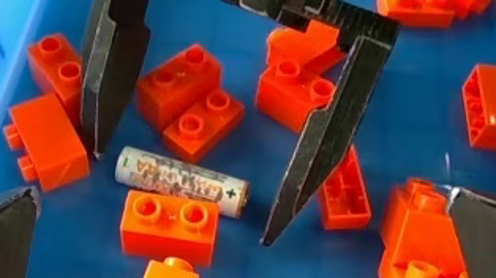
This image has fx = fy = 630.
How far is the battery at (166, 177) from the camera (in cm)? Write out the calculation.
Real size ≈ 4.5 cm
Opposite edges: (117, 162), (245, 201)
Size in pixels = √((245 - 117)² + (201 - 162)²) = 134 px
Depth = focal length × real size / size in pixels = 630 × 4.5 / 134 = 21.2 cm
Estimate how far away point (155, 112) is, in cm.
22.1
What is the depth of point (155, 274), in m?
0.172
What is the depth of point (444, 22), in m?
0.260
